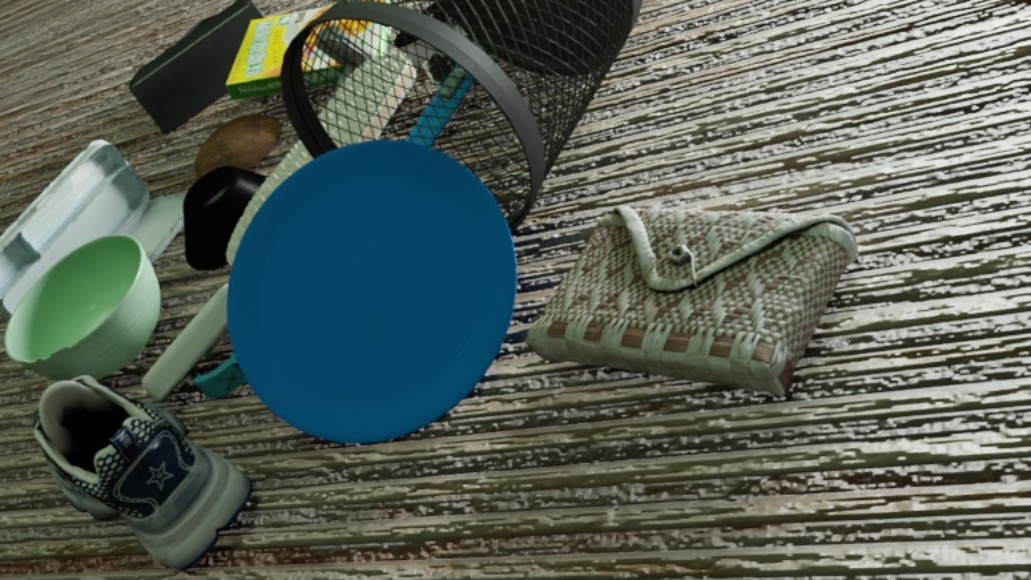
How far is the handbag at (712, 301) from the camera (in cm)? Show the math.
Opposite edges: (526, 343), (854, 236)
True span across the line of sight: about 21.6 cm
Span in the image = sqrt((854 - 526)^2 + (343 - 236)^2) = 345 px
Focal length: about 1220 px
Depth = focal length * true span / span in the image = 1220 * 21.6 / 345 = 76.4 cm
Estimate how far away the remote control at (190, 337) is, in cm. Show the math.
Opposite edges: (226, 302), (144, 395)
True span across the line of sight: about 10.3 cm
Span in the image = sqrt((226 - 144)^2 + (395 - 302)^2) = 124 px
Depth = focal length * true span / span in the image = 1220 * 10.3 / 124 = 101.3 cm
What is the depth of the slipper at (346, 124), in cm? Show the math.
Opposite edges: (391, 49), (232, 261)
True span across the line of sight: about 24.3 cm
Span in the image = sqrt((391 - 232)^2 + (261 - 49)^2) = 265 px
Depth = focal length * true span / span in the image = 1220 * 24.3 / 265 = 111.9 cm
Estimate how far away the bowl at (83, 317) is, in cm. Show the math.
Opposite edges: (10, 316), (159, 316)
True span across the line of sight: about 13.5 cm
Span in the image = 159 - 10 = 149 px
Depth = focal length * true span / span in the image = 1220 * 13.5 / 149 = 110.5 cm
